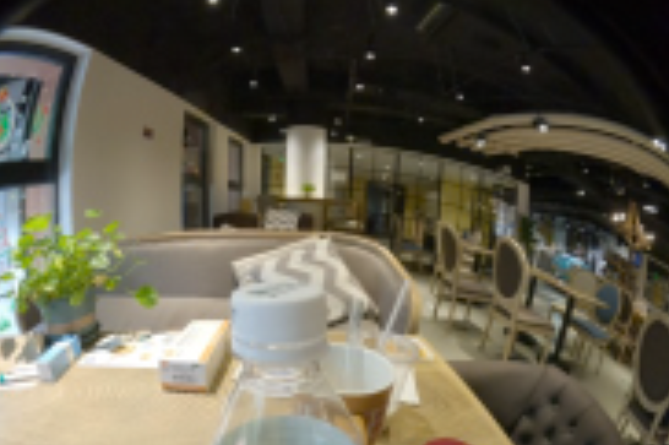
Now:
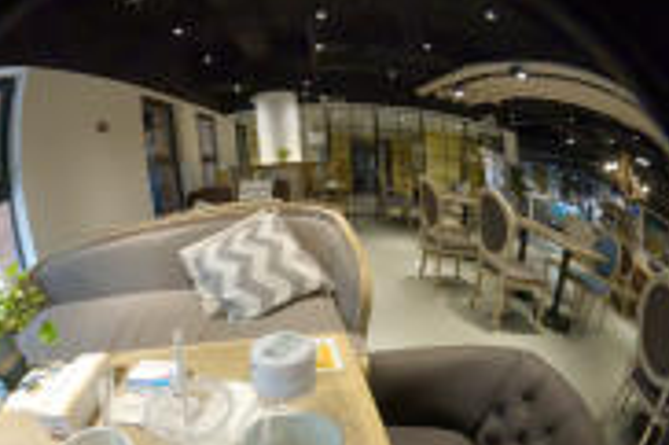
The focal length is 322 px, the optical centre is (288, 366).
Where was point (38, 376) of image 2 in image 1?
[122, 340]
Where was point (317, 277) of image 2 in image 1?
[366, 301]
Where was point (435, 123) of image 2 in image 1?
[453, 171]
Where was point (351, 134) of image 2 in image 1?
[371, 176]
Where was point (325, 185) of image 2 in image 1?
[345, 224]
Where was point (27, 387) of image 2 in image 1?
[109, 348]
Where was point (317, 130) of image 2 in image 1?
[340, 169]
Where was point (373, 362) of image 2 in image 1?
hidden
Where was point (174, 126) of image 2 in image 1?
[207, 147]
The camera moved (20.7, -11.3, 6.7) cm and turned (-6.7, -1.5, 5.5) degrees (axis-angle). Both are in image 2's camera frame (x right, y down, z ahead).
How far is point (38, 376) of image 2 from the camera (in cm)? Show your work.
In image 1: (122, 340)
Lens distortion: too large to triangulate
Estimated depth ≈ 53.8 cm
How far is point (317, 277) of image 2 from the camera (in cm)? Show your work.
In image 1: (366, 301)
Lens distortion: small
Corrected for the turn = (366, 301) rotated by (6.7, 1.5, -5.5) degrees = (369, 252)
Disparity in x = 369 − 317 = 52 px
Pixels from centre = 369 − 288 = 81 px
Depth = (focal length × move right − pixels from centre × move ahead) ÷ disparity = (322 × 20.7 − 81 × 6.7) ÷ 52 = (6665.4 − 542.7) ÷ 52 = 6122.7 ÷ 52 = 117.7 cm
